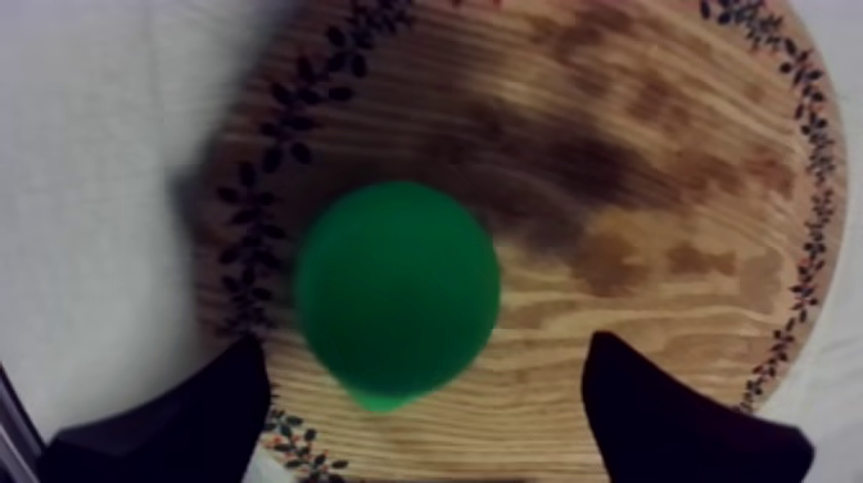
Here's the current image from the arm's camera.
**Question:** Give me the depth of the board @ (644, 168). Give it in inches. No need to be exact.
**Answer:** Somewhere near 7 inches.

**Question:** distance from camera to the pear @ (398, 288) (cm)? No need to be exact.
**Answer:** It's roughly 13 centimeters from the lens.

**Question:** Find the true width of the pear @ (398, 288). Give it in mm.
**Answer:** Probably around 60 millimeters.

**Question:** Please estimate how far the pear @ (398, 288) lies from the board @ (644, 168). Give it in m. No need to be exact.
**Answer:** They're about 0.11 meters apart.

